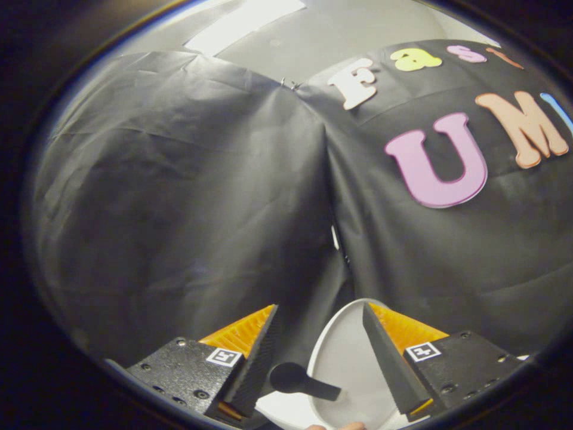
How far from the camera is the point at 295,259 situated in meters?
0.426

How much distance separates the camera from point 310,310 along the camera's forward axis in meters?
0.382

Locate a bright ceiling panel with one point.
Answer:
(240, 23)

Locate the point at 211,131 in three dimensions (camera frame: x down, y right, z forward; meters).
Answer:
(-0.288, -0.242, 0.501)

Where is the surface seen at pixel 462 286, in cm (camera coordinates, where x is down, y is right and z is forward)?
(23.2, 46.8, 31.8)

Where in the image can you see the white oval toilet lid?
[349, 365]

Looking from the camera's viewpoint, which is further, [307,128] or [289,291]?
[307,128]

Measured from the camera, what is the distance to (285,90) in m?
1.040

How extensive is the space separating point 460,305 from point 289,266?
0.507 m

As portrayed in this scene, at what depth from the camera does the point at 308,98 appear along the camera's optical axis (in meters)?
0.997

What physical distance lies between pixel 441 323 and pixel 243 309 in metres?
0.559

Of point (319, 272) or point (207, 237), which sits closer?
point (207, 237)

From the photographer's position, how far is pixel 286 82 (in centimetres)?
118.8

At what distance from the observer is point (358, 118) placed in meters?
0.676

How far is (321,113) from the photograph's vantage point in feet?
2.861

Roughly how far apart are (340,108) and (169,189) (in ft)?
2.734

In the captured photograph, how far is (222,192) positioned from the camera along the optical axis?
0.428m

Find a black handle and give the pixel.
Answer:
[300, 380]

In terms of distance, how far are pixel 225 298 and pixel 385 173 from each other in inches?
24.04
